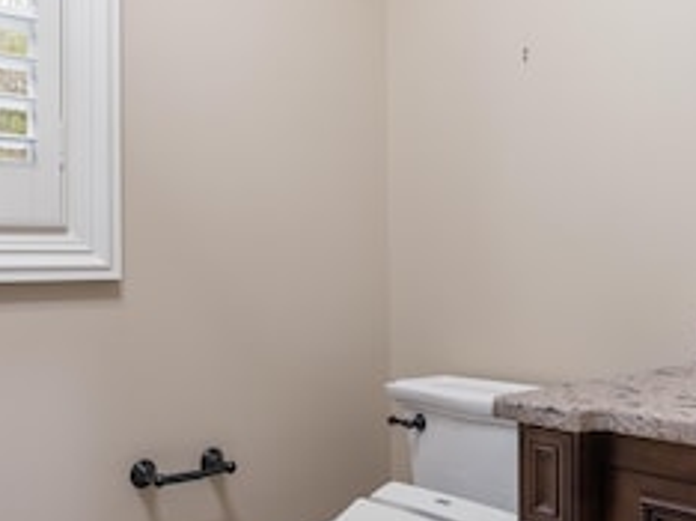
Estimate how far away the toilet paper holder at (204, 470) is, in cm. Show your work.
Endpoints: (129, 480), (235, 462)
True size ≈ 23.0 cm
Size in pixels = √((235 - 129)² + (480 - 462)²) = 108 px
Focal length ≈ 940 px
Distance = focal length · true size / size in pixels = 940 · 23.0 / 108 = 200.2 cm
